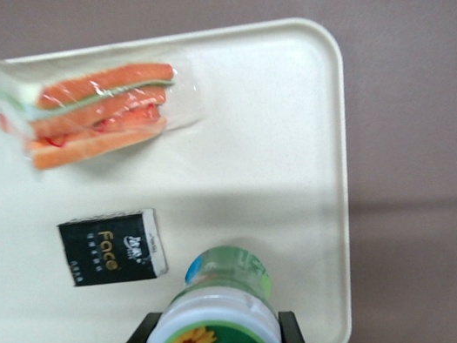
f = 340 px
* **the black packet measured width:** 0.076 m
